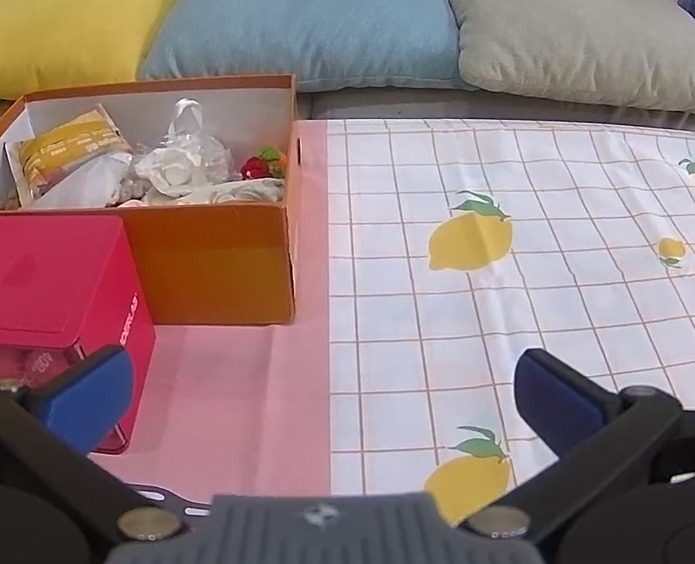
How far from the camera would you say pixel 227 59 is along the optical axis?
694mm

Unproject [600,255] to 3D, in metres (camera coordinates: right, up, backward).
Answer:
(0.238, 0.020, -0.527)

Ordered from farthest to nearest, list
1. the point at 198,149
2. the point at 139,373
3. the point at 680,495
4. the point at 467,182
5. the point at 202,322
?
the point at 467,182
the point at 198,149
the point at 202,322
the point at 139,373
the point at 680,495

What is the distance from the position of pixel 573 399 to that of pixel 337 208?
488mm

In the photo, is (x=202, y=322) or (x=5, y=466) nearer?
(x=5, y=466)

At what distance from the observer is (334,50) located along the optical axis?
697 mm

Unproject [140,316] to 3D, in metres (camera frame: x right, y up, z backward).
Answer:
(-0.150, -0.028, -0.415)

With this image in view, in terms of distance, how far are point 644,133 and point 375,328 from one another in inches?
18.79

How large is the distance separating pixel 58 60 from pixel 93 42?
55 millimetres

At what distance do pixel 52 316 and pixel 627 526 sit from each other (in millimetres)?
325

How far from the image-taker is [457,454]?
15.21 inches

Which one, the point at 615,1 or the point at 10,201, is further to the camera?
the point at 615,1

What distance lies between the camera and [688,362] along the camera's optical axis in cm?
43.1

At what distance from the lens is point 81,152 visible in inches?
19.38

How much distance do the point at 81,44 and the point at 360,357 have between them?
1.889ft

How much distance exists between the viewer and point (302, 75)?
0.71 meters

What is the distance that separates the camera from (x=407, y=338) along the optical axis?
46.0cm

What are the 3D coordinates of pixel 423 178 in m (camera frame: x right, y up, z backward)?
(0.080, 0.107, -0.611)

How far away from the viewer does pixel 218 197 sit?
45.0 centimetres

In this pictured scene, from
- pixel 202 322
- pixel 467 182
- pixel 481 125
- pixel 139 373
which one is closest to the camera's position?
pixel 139 373

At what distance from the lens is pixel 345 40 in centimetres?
69.7

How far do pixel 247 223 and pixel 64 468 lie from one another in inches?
13.31
